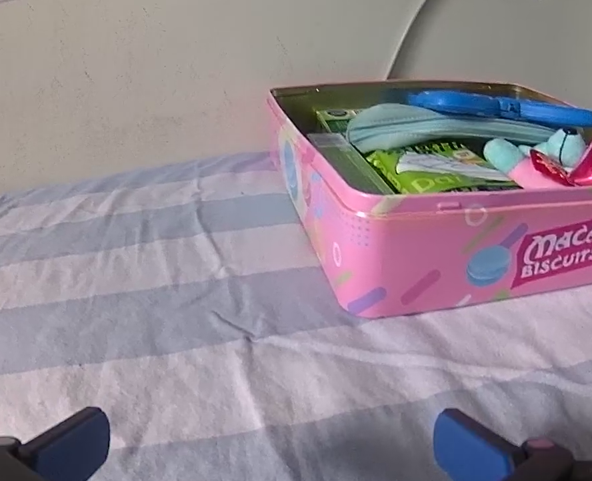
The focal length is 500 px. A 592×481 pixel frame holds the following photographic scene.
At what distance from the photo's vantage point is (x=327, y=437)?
195mm

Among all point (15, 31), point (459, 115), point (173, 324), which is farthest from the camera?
point (15, 31)

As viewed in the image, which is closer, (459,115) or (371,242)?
(371,242)

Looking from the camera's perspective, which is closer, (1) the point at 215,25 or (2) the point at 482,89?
(1) the point at 215,25

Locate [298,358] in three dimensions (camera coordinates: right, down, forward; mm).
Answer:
(1, 57, 238)

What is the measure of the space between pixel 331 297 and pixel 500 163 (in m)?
0.171

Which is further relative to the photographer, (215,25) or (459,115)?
(215,25)

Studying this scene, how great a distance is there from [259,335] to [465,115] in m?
0.235

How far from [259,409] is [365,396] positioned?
0.048m

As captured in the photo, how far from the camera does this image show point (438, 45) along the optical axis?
510 millimetres

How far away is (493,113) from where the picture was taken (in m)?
0.361

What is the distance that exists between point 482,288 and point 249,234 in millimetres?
164

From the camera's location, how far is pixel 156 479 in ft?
0.580

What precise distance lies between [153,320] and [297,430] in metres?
0.111

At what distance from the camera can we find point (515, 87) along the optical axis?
1.709 feet

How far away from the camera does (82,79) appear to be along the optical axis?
0.440m

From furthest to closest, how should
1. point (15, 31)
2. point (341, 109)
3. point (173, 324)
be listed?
point (341, 109) > point (15, 31) > point (173, 324)

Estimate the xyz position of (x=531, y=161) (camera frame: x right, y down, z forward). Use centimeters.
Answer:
(17.3, -6.2, 33.4)

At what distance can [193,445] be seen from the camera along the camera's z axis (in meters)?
0.192

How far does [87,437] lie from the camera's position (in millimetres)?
110

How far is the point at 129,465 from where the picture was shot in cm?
18.2

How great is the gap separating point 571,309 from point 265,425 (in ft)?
0.630

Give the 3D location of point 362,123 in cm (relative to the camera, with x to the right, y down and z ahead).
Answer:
(5.2, -9.1, 37.8)
